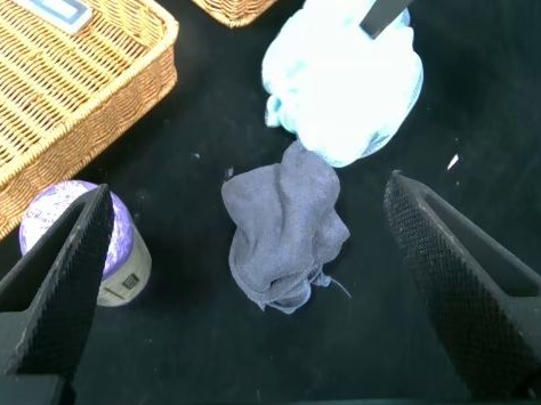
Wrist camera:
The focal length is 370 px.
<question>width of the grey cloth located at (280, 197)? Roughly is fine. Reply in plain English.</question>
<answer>It measures about 94 mm.</answer>
